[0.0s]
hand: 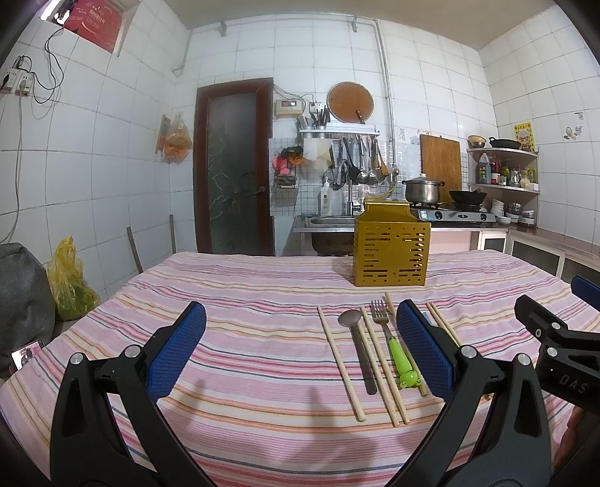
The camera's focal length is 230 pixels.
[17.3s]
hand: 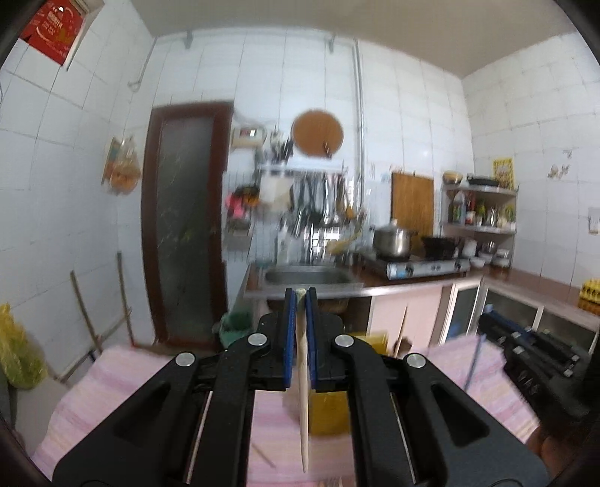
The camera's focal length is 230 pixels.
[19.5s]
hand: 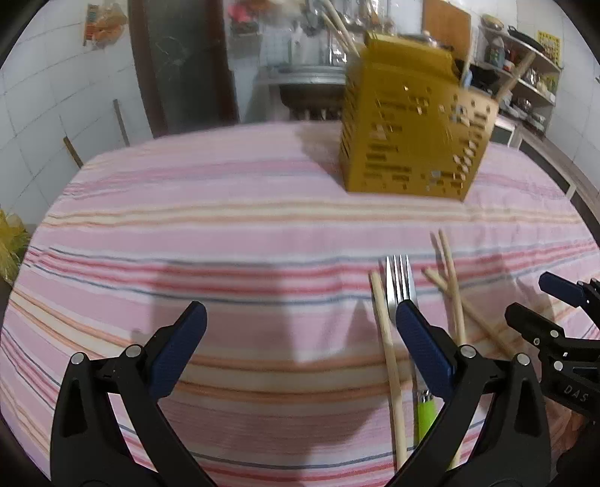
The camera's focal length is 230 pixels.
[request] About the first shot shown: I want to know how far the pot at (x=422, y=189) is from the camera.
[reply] about 129cm
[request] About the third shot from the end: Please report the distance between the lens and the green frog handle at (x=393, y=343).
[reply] about 25cm
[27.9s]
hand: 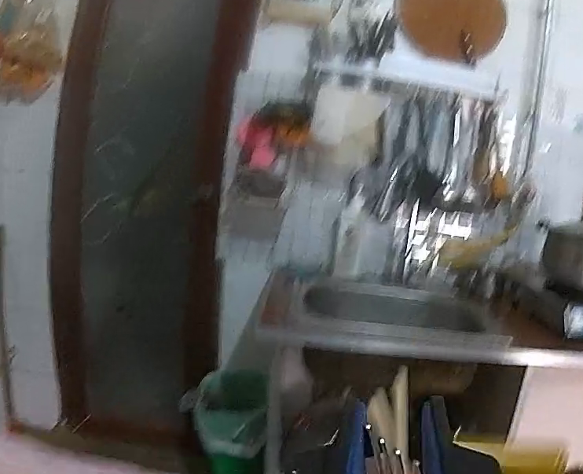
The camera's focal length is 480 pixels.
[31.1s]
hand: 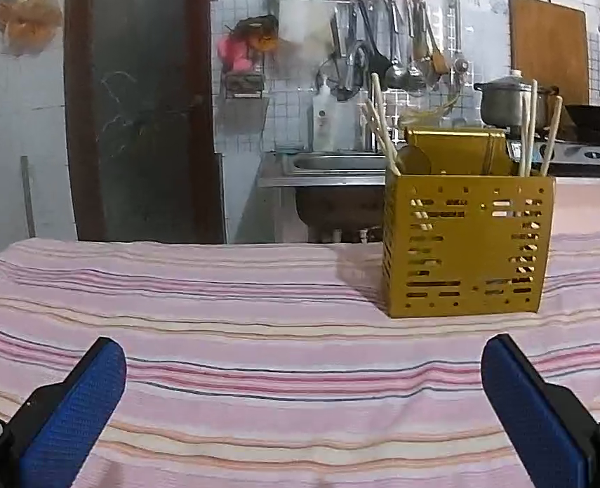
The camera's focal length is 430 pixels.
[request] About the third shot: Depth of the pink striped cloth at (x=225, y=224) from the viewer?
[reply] about 19cm
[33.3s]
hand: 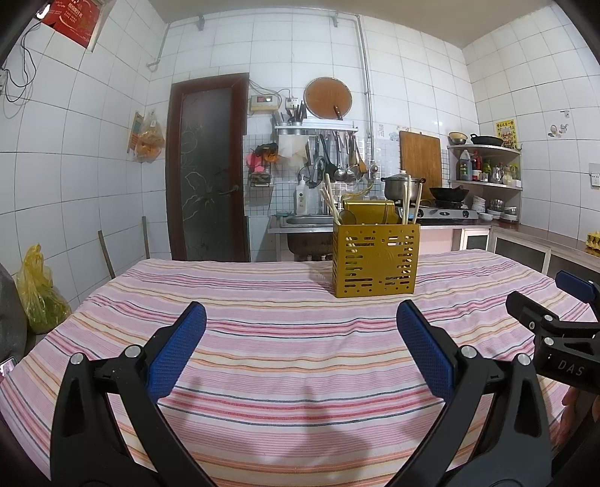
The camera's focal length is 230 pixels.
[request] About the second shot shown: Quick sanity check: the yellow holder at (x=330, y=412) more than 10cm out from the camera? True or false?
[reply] true
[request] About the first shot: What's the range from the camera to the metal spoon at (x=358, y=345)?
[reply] about 26cm
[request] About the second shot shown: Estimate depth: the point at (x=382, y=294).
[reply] about 111cm
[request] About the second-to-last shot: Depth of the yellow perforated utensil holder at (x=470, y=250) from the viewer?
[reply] about 36cm
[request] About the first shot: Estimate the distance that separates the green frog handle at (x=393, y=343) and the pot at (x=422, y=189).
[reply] about 131cm
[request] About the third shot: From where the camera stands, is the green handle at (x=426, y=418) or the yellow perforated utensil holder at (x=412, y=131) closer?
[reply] the green handle
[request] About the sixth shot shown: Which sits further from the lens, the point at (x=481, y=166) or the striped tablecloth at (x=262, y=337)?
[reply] the point at (x=481, y=166)
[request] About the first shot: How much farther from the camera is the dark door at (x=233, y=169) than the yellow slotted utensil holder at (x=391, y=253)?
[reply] about 127cm
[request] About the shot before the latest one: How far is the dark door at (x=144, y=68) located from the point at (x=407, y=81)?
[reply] about 101cm
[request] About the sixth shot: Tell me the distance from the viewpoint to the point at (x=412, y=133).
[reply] about 162cm
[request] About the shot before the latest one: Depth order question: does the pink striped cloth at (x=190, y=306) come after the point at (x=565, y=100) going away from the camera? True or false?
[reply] false
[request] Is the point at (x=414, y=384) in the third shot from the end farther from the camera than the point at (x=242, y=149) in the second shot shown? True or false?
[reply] false
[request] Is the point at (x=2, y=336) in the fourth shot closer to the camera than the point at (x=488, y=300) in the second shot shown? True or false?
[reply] false
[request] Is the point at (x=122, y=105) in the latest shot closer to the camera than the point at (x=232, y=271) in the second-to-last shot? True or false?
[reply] false
